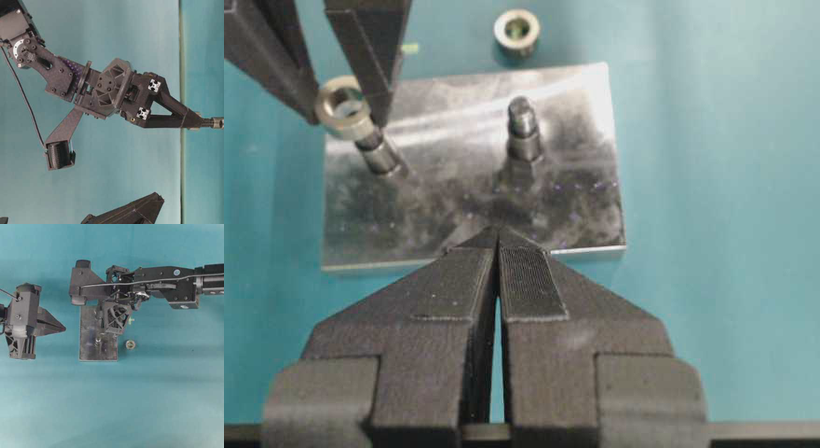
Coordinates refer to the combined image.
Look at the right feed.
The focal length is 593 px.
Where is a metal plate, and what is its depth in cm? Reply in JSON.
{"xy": [577, 168], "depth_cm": 29.4}
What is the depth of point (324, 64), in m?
0.346
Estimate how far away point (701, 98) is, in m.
0.323
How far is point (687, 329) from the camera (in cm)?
29.0
